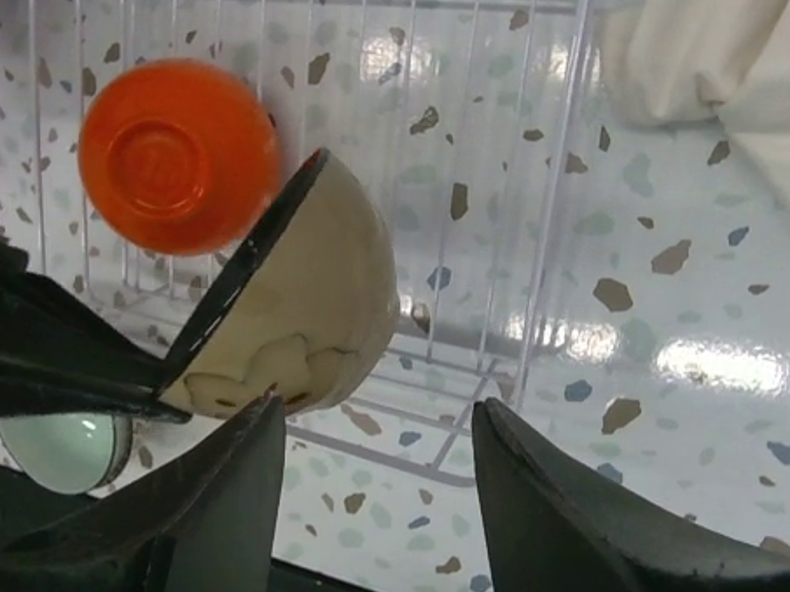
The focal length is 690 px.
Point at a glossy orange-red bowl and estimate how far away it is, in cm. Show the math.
Location: (177, 145)
Edge pixels: (79, 157), (278, 157)
Size in pixels = 278 - 79 = 199 px
Physical size ≈ 10.4 cm
Depth = focal length × physical size / size in pixels = 690 × 10.4 / 199 = 36.1 cm
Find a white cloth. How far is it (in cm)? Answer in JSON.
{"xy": [778, 27], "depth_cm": 25.6}
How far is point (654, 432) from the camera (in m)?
0.37
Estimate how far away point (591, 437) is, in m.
0.39
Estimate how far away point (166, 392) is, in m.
0.23
